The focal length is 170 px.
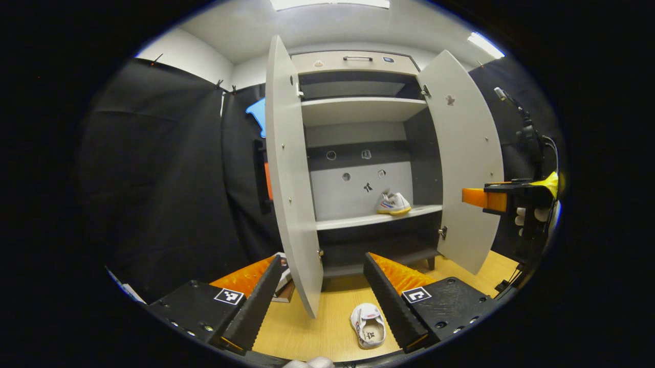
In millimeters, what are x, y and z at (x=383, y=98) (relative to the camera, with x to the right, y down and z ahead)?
(182, -324, 437)

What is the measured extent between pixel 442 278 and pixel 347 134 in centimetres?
79.6

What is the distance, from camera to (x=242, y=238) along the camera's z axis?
852 mm

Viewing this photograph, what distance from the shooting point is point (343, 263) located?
1.734 feet

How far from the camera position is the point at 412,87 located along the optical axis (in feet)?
1.549

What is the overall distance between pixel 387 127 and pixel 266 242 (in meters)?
0.960

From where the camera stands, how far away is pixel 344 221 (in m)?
0.509

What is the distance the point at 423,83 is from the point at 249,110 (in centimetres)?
92.3

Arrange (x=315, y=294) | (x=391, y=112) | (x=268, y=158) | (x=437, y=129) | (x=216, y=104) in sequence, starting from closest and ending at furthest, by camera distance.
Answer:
1. (x=268, y=158)
2. (x=315, y=294)
3. (x=437, y=129)
4. (x=391, y=112)
5. (x=216, y=104)

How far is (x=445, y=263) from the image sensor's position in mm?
479

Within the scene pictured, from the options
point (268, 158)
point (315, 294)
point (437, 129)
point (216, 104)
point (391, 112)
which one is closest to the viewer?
point (268, 158)

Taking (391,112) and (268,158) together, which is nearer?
(268,158)

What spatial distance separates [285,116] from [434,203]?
1.933 feet

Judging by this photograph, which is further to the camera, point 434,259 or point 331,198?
point 331,198

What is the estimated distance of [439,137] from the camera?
1.410 ft

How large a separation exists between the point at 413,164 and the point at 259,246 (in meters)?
0.981

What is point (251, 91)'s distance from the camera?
2.623 feet

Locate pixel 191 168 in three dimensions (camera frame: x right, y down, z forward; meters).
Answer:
(-0.653, -0.094, 0.582)

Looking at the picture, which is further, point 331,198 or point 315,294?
point 331,198

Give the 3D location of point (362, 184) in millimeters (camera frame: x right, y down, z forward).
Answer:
(158, -9, 713)

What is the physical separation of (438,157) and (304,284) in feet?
1.894

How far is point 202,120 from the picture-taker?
62.1 centimetres

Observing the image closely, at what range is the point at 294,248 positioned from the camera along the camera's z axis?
24.3 centimetres
